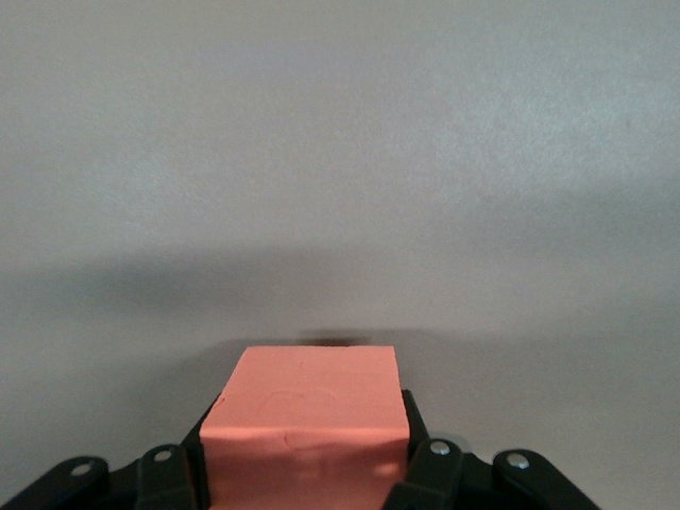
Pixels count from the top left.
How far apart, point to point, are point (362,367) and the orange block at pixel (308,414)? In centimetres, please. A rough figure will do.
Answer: My estimate is 3 cm.
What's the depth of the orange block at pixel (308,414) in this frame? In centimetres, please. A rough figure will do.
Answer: It's roughly 13 cm from the lens.
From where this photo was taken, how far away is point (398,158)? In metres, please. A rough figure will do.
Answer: About 0.19 m from the camera.
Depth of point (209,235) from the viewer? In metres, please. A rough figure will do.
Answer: Roughly 0.20 m from the viewpoint.
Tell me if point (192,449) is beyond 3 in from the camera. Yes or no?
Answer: Yes.
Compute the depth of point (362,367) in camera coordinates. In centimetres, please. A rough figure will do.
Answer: Close to 16 cm.
